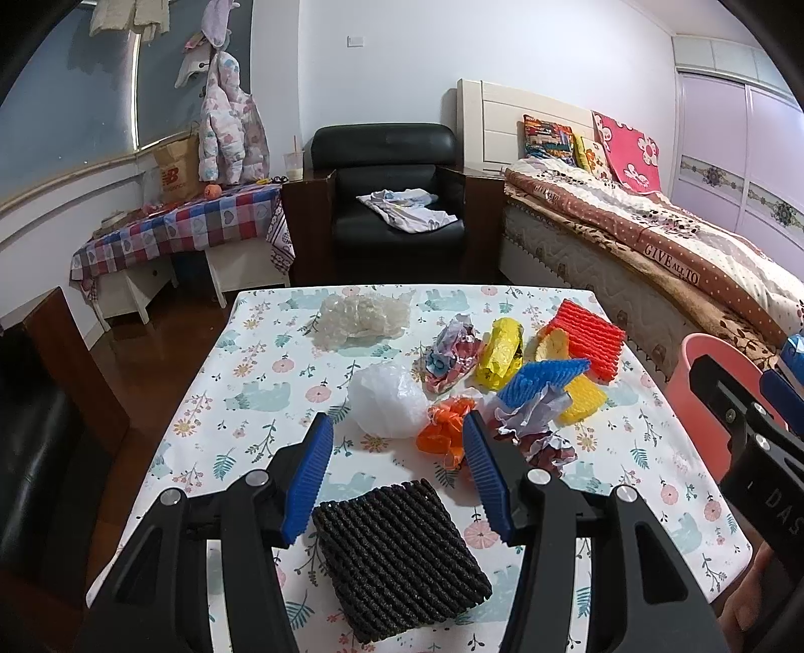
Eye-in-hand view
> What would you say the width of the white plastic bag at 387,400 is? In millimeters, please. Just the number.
55
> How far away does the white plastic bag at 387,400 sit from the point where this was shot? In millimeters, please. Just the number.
213
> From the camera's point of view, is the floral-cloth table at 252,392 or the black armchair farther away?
black armchair
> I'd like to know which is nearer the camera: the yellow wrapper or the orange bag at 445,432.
orange bag
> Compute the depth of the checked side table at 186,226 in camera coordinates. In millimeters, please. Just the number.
1026
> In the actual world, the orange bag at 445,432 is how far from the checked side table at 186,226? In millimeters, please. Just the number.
1365
